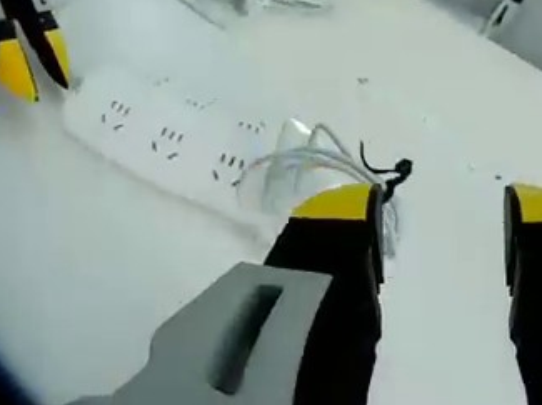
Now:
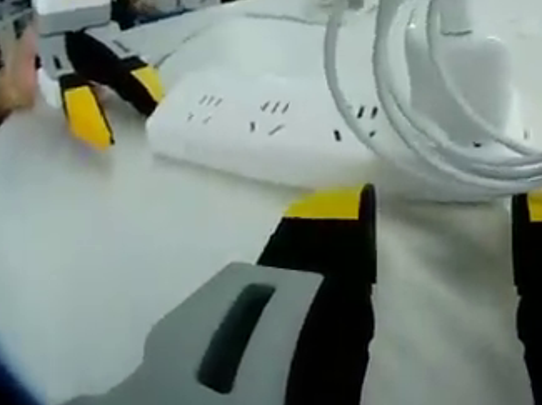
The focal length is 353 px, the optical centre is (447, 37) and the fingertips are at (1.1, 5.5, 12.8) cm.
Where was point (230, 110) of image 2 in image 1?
[136, 122]
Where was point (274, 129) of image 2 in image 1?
[171, 154]
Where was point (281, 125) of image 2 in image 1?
[175, 153]
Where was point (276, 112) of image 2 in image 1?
[172, 139]
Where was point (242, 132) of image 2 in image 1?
[146, 148]
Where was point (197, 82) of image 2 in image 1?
[109, 81]
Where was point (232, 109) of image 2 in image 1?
[137, 121]
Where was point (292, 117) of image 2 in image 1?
[183, 147]
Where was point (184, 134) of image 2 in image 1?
[97, 131]
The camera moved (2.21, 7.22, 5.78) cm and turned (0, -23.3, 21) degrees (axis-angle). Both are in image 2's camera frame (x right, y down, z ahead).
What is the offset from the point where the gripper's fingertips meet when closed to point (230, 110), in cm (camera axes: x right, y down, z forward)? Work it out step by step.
In image 1: (136, 122)
Lens distortion: too large to triangulate
Depth ≈ 15.7 cm
Right of the camera ≈ -11.3 cm
Down from the camera ≈ 3.8 cm
Offset = (right, down, depth) − fingertips = (-11.3, 3.8, 15.7) − (1.1, 5.5, 12.8) = (-12.4, -1.7, 2.9) cm
Is that point where the fingertips would close? no
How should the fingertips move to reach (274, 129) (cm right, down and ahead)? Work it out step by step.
In image 1: (171, 154)
Lens distortion: too large to triangulate
Depth ≈ 14.7 cm
Right of the camera ≈ -8.1 cm
Down from the camera ≈ 4.3 cm
Offset = (right, down, depth) − fingertips = (-8.1, 4.3, 14.7) − (1.1, 5.5, 12.8) = (-9.2, -1.2, 1.9) cm
Is that point where the fingertips would close? no
